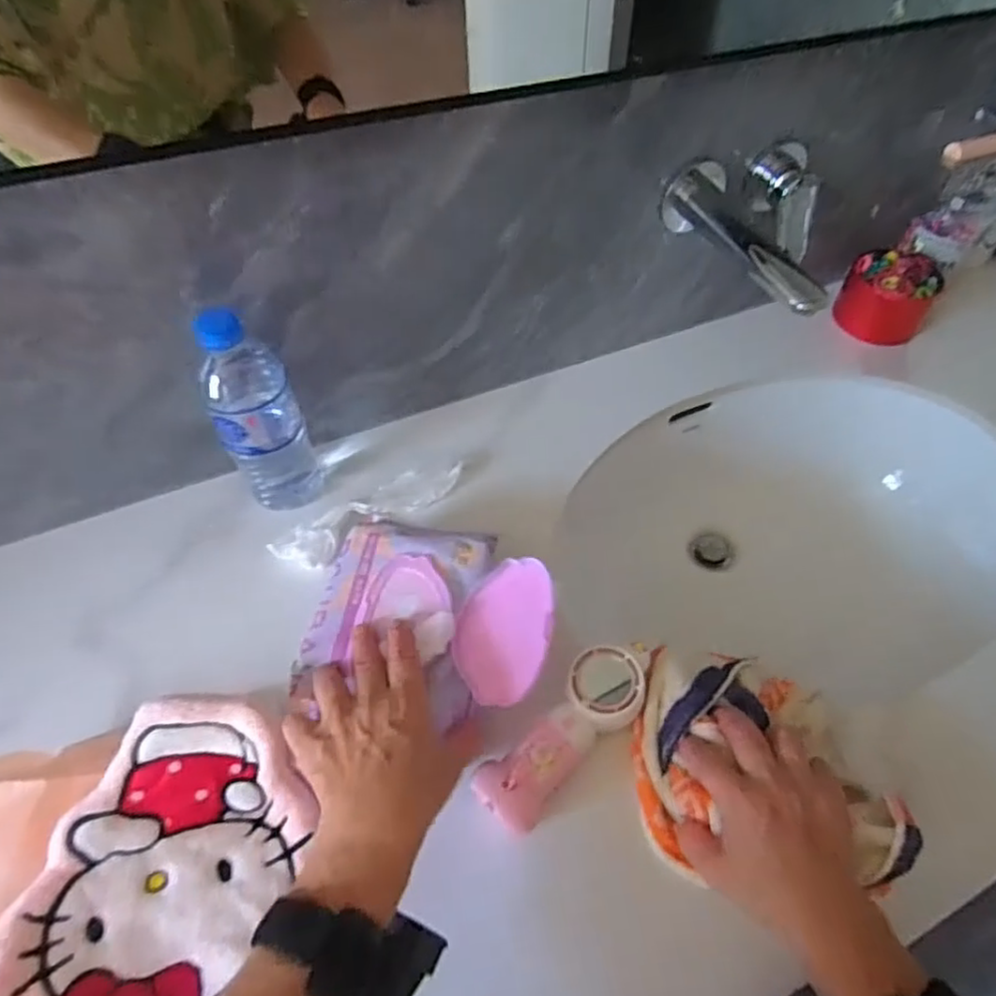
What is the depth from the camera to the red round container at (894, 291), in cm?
78.8
